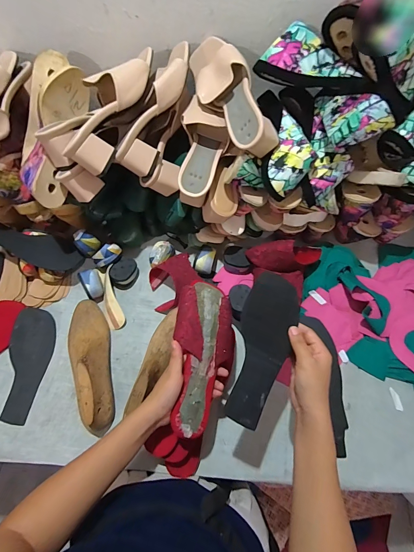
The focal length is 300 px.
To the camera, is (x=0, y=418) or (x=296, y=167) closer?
(x=296, y=167)

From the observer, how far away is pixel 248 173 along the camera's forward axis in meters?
0.504

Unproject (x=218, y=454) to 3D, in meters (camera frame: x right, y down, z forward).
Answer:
(0.019, 0.305, 0.517)

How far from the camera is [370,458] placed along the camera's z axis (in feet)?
1.667

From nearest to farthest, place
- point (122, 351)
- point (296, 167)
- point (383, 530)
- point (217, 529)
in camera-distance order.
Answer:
point (217, 529) → point (296, 167) → point (122, 351) → point (383, 530)

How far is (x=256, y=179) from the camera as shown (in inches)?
20.38

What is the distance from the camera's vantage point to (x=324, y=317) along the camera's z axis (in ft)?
2.021

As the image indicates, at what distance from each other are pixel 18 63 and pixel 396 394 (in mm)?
938

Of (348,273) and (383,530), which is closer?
(348,273)

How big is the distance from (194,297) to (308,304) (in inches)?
10.66

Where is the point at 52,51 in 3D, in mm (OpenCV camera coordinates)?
(-271, -393, 528)

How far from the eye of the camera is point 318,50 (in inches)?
18.75

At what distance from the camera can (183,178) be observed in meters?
0.514

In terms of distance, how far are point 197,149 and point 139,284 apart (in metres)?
0.309

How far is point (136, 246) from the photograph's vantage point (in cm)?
68.4

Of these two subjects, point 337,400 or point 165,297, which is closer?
point 337,400

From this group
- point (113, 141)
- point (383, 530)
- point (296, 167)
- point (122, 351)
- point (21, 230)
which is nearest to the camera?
point (296, 167)

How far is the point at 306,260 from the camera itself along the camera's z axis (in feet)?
2.029

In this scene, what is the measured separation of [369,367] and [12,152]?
810 millimetres

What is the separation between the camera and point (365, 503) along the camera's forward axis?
38.04 inches

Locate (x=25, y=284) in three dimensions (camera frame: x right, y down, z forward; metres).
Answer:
(-0.391, 0.019, 0.651)

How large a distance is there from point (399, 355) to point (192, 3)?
28.35 inches

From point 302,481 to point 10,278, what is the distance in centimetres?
65.8
